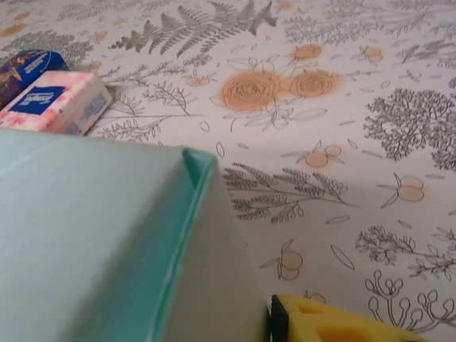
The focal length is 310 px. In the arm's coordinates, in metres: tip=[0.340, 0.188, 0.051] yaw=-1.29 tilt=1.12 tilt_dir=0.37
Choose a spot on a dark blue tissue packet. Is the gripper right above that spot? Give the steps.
Dark blue tissue packet: pixel (11, 75)
Going straight down, the gripper lands at: (246, 339)
Offset right in the picture ≈ -0.162 m
Offset up in the picture ≈ 0.185 m
Picture right, in the arm's axes = (cos(yaw), sin(yaw)) = (cos(-1.29), sin(-1.29)) = (0.277, -0.961)
Picture up, in the arm's axes = (-sin(yaw), cos(yaw)) = (0.961, 0.277)
Move = offset right * picture right + offset up * picture up = -0.162 * (0.277, -0.961) + 0.185 * (0.961, 0.277) = (0.133, 0.207) m
New position = tip + move = (0.340, 0.188) + (0.133, 0.207) = (0.473, 0.395) m
Distance to move = sqrt(0.133^2 + 0.207^2) = 0.246 m
Lined up (within 0.02 m)? 0.246 >= 0.02, so no
